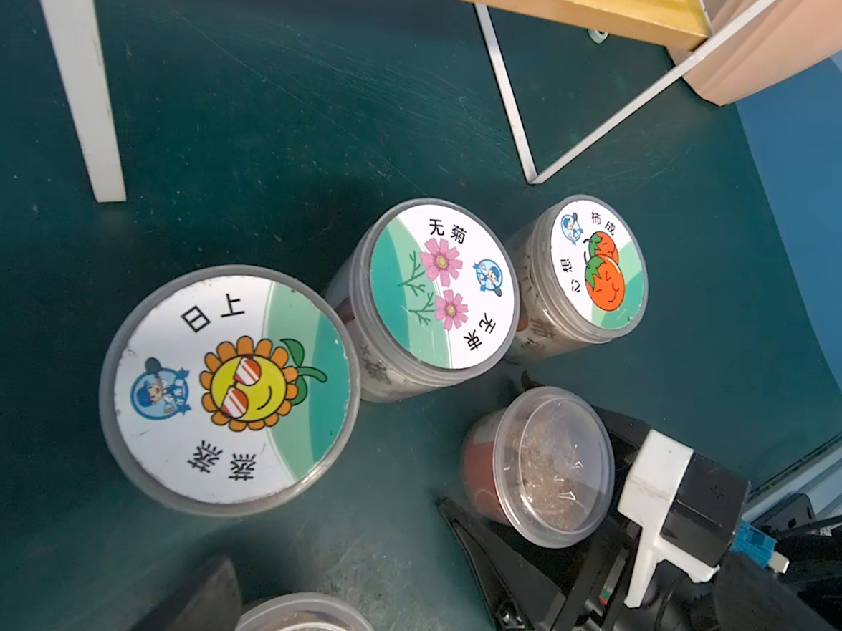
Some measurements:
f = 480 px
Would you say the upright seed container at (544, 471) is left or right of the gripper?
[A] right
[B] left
[A] right
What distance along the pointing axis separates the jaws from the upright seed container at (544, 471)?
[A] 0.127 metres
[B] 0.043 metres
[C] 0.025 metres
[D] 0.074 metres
[A] 0.127 metres
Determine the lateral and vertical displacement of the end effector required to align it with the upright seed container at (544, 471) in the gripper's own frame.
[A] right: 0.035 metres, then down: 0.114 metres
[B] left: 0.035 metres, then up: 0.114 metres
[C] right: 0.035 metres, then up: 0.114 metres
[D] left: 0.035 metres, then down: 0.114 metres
[A] right: 0.035 metres, then down: 0.114 metres
